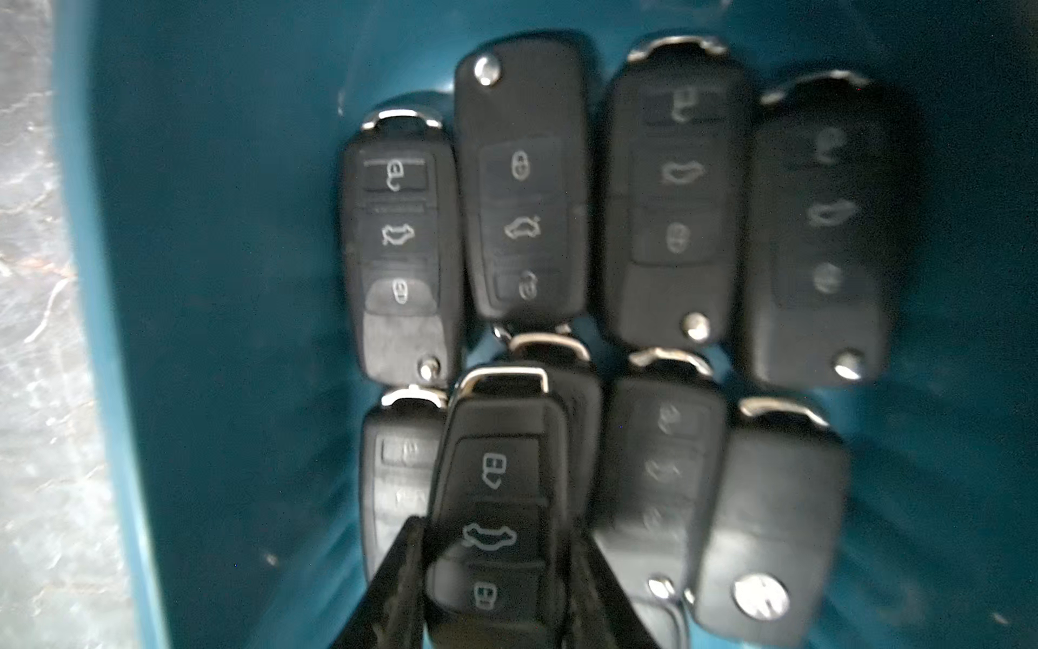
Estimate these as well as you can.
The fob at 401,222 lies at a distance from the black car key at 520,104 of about 38 mm.
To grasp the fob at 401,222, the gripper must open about 31 mm.
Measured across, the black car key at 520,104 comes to 30 mm.
